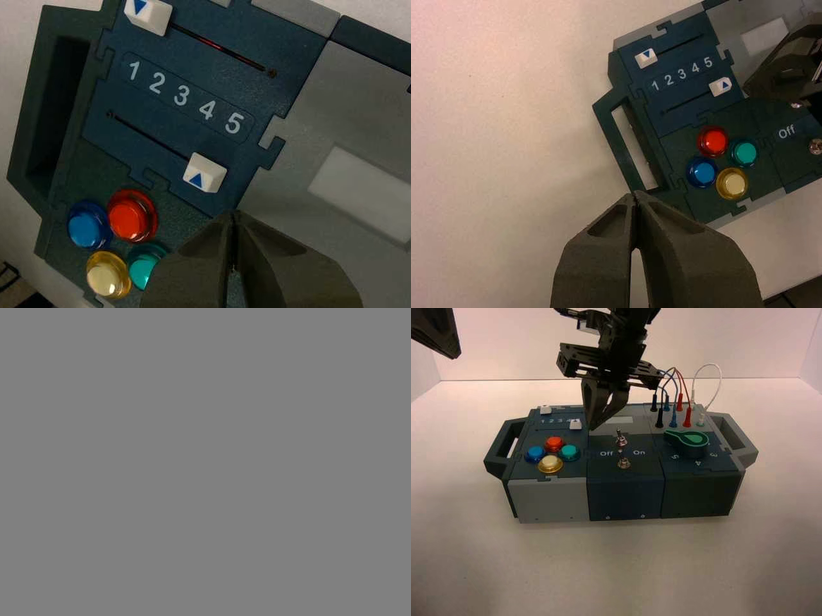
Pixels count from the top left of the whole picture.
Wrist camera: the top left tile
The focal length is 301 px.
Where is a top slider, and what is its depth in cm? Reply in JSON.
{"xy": [147, 15], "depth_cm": 13.0}
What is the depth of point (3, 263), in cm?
36.5
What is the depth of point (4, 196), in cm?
33.8
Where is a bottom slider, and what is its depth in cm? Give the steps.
Location: (204, 173)
Endpoints: (187, 165), (221, 183)
Apparent span = sqrt((221 - 187)**2 + (183 - 165)**2) = 38 px
True span ~ 1.9 cm
Depth = focal length * true span / apparent span = 301 * 1.9 / 38 = 15.0 cm
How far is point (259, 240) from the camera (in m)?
0.101
